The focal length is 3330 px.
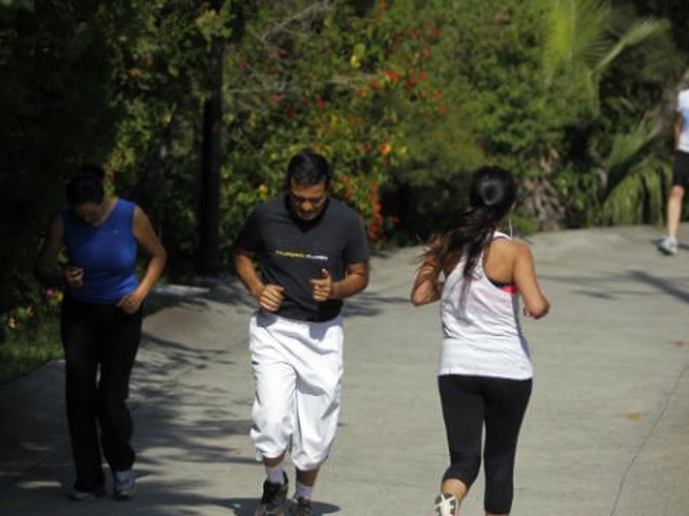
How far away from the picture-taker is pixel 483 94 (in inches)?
1442

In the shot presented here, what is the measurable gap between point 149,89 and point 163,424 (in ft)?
16.0

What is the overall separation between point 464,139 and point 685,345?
10547 mm

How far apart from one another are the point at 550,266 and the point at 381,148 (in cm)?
232

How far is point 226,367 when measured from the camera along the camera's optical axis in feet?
74.9

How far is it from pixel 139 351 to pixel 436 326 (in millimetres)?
3552

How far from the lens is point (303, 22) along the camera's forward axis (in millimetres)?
30087

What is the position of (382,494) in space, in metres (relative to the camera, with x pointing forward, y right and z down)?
(16.91, 0.19, 1.20)

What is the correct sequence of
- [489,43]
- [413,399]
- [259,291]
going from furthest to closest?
[489,43] → [413,399] → [259,291]

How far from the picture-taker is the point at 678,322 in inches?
1041

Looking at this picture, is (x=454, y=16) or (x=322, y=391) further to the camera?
(x=454, y=16)

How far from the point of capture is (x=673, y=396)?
2164 cm

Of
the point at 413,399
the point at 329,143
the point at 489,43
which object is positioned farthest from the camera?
the point at 489,43

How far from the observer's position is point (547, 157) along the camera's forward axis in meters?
40.8

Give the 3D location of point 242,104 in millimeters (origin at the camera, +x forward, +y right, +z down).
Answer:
(29880, -918, -1377)

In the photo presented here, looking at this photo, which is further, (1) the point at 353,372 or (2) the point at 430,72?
(2) the point at 430,72

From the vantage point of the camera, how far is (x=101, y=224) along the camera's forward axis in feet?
52.7

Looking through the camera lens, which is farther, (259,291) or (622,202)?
(622,202)

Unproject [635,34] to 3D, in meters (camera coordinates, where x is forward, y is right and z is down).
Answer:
(43.53, 3.79, -2.92)

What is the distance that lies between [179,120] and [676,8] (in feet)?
60.1

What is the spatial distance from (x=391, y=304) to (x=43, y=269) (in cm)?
1177

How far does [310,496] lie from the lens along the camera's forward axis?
16.0 metres

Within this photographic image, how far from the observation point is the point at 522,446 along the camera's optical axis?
19.2 meters
